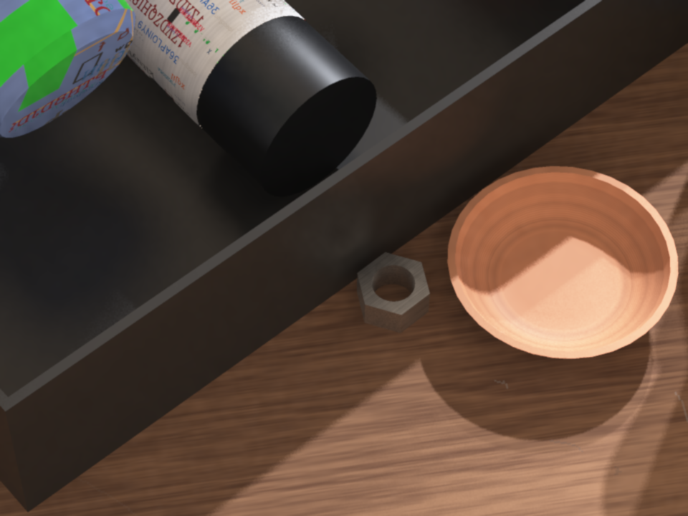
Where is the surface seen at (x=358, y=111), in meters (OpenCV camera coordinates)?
(0.006, -0.058, 0.944)

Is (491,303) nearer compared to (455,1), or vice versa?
(491,303)

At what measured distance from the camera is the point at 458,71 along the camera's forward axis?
993 millimetres

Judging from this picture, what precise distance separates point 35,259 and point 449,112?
17.6cm

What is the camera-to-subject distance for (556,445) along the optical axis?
89.8 centimetres

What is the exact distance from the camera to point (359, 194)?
89.1 cm

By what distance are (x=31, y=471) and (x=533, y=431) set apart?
19.0 cm

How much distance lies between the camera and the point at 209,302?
867 mm

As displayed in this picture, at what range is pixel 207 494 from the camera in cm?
88.5

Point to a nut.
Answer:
(393, 274)

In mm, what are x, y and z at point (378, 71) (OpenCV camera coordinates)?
(15, -78, 993)

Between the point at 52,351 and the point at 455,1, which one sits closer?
the point at 52,351

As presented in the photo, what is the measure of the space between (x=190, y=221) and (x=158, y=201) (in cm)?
1.6

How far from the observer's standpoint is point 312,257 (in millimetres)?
900

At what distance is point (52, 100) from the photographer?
91.0 cm

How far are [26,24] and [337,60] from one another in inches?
5.01

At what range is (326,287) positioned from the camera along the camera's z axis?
92.6cm

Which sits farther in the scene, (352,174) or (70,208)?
(70,208)
